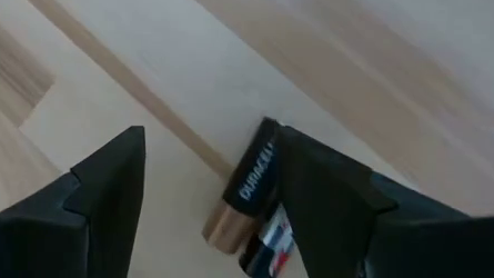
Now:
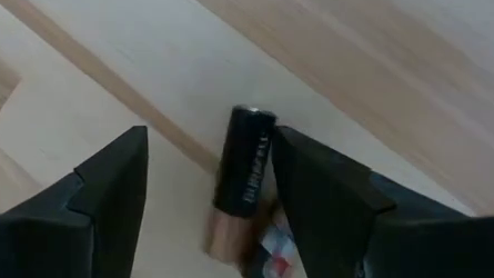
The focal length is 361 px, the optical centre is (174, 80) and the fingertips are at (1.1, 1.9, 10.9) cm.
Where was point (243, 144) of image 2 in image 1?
[252, 149]
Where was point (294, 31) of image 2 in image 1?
[304, 52]
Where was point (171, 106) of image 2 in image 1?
[188, 111]
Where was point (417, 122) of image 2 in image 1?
[414, 144]
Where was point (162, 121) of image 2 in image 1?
[179, 126]
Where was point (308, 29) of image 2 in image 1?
[316, 50]
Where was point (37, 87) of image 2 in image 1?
[69, 89]
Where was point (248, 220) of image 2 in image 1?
[254, 218]
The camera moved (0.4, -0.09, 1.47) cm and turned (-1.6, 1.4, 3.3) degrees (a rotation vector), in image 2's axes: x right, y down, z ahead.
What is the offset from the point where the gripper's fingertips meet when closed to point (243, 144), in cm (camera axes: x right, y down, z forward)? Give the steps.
In image 1: (252, 149)
Lens distortion: small
Without the rotation = (252, 149) rotated by (1.6, -1.4, -3.3) degrees = (246, 134)
Disparity in y = 134 - 144 = -10 px
Pixels from centre = 134 - 80 = 54 px
Depth = (focal length × move down - pixels from centre × move ahead) / disparity = (361 × (-0.09) - 54 × 1.47) / (-10) = (-32.49 - 79.38) / (-10) = -111.87 / (-10) = 11.2 cm
Right of the camera = (x - centre x) × depth / focal length = (243 - 174) × 11.2 / 361 = 2.1 cm
Down from the camera = (y - centre y) × depth / focal length = (144 - 80) × 11.2 / 361 = 2.0 cm
Offset = (right, down, depth) - fingertips = (2.1, 2.0, 11.2) - (1.1, 1.9, 10.9) = (1.0, 0.1, 0.3) cm
Between the fingers? yes
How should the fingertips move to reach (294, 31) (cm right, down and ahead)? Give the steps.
In image 1: (304, 52)
Lens distortion: small
Without the rotation = (304, 52) rotated by (1.6, -1.4, -3.3) degrees = (292, 35)
Disparity in y = 35 - 31 = 4 px, too small to triangulate
Depth ≈ 12.3 cm
Right of the camera = (x - centre x) × depth / focal length = (294 - 174) × 12.3 / 361 = 4.1 cm
Down from the camera = (y - centre y) × depth / focal length = (31 - 80) × 12.3 / 361 = -1.7 cm
Offset = (right, down, depth) - fingertips = (4.1, -1.7, 12.3) - (1.1, 1.9, 10.9) = (3.0, -3.6, 1.4) cm
Between the fingers? no
